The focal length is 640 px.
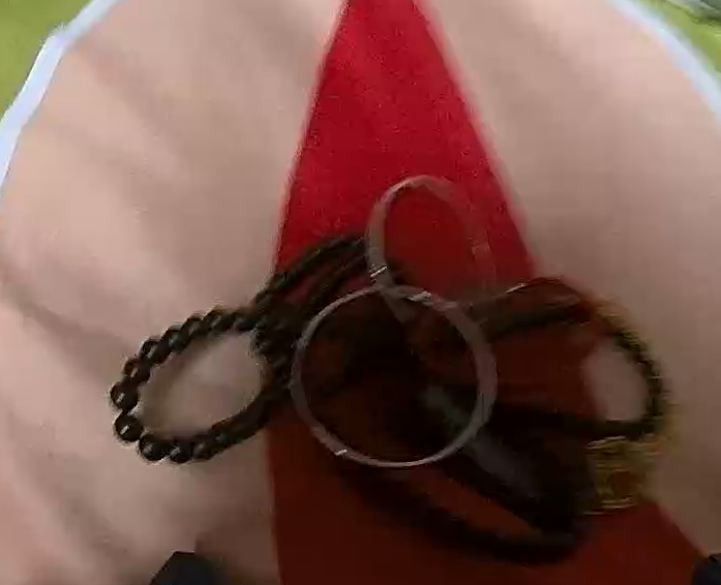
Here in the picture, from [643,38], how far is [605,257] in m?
0.094

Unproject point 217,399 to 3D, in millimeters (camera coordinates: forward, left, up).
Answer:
(134, 31, -22)

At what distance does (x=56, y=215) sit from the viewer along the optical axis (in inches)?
5.43

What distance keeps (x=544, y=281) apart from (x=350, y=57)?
8.8cm

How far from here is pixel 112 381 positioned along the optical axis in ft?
0.414

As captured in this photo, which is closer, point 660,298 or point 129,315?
point 129,315

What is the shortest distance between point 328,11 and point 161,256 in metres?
0.096

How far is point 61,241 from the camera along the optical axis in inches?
5.35

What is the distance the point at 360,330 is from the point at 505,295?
4.5 cm

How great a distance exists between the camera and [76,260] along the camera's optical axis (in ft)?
0.444

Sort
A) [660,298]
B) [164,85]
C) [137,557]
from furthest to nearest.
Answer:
1. [660,298]
2. [164,85]
3. [137,557]

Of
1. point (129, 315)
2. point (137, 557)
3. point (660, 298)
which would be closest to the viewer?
point (137, 557)

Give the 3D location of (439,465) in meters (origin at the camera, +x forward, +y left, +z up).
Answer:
(0.142, -0.018, -0.040)

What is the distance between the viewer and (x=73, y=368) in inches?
4.93

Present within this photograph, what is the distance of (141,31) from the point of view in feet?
0.536

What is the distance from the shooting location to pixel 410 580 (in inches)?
4.82

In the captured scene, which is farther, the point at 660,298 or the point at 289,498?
the point at 660,298

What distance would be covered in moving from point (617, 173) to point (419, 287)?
3.32 inches

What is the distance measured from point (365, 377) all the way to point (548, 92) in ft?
0.385

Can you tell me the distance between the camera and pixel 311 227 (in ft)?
0.526

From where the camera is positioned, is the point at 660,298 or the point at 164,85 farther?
the point at 660,298

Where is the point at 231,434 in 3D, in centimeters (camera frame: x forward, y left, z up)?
(13.0, 2.8, -2.9)

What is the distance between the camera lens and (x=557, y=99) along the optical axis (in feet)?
0.650
